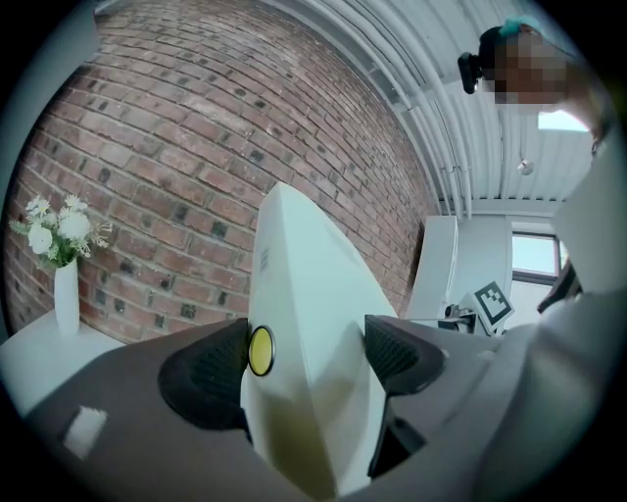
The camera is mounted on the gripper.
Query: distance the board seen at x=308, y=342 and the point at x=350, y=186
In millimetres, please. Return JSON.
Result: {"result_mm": 649}
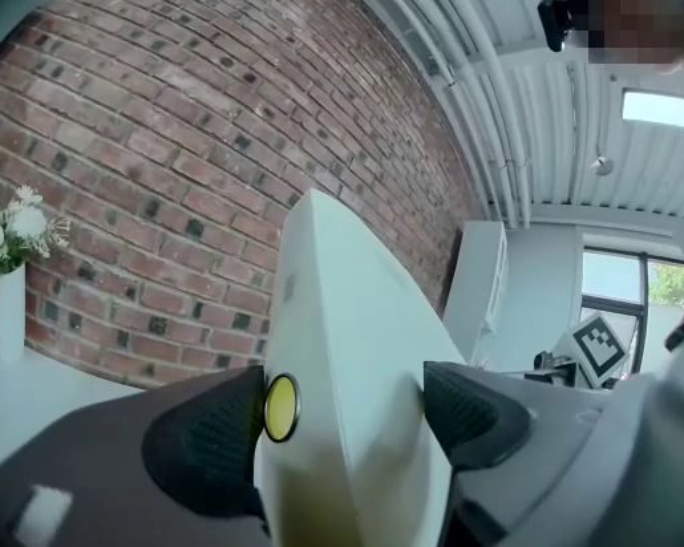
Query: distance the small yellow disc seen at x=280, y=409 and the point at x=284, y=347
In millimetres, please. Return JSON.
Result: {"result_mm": 28}
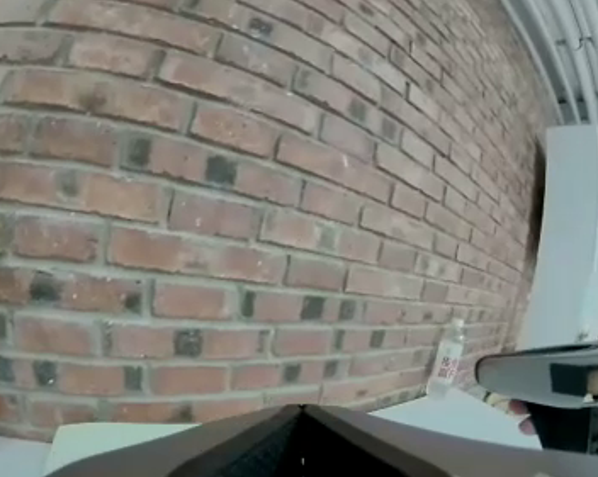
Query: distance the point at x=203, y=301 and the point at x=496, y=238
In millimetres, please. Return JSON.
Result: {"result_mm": 933}
